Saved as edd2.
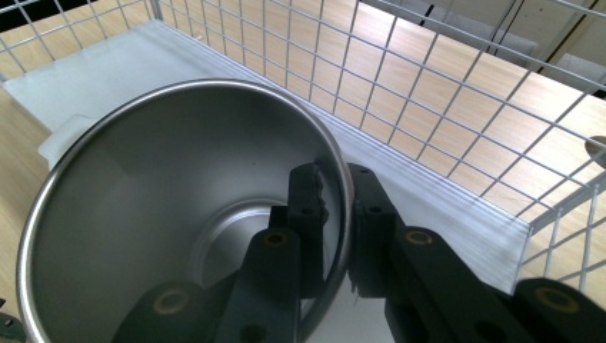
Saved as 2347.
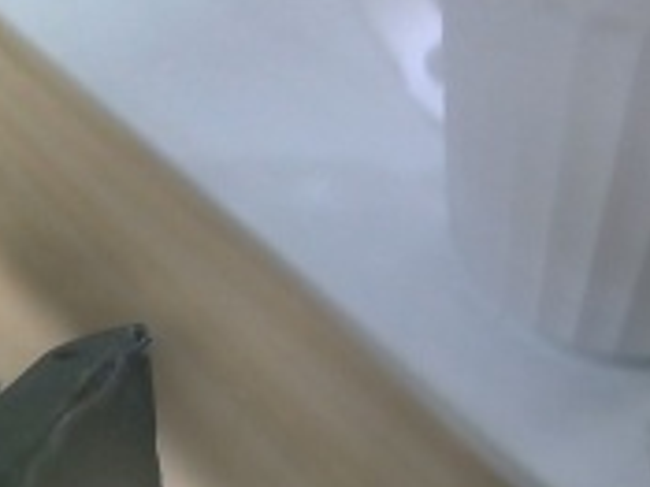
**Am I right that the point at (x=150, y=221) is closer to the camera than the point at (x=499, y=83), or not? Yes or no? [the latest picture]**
No

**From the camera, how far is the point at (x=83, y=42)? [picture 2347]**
From the lens, the point at (x=83, y=42) is about 29.0 cm away.

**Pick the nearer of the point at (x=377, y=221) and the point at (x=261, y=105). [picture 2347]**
Between the point at (x=377, y=221) and the point at (x=261, y=105), the one closer to the camera is the point at (x=377, y=221).

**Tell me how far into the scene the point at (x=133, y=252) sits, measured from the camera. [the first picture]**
Judging by eye, the point at (x=133, y=252) is 13.6 cm from the camera.

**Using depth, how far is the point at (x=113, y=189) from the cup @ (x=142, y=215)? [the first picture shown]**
The estimated distance from the cup @ (x=142, y=215) to the point at (x=113, y=189) is 2.1 cm.

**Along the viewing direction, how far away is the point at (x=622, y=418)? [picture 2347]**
Seen from the camera, the point at (x=622, y=418) lies at a depth of 17.1 cm.

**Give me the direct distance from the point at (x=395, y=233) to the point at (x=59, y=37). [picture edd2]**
The estimated distance from the point at (x=59, y=37) to the point at (x=395, y=233) is 40.3 cm.

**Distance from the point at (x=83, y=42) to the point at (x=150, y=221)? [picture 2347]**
The point at (x=150, y=221) and the point at (x=83, y=42) sit about 8.6 cm from each other.

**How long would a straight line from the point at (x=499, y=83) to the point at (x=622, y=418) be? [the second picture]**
The distance of the point at (x=499, y=83) from the point at (x=622, y=418) is about 8.1 cm.

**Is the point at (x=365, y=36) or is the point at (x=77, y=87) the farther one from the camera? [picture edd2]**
Checking the point at (x=365, y=36) against the point at (x=77, y=87), the farther from the camera turns out to be the point at (x=365, y=36).

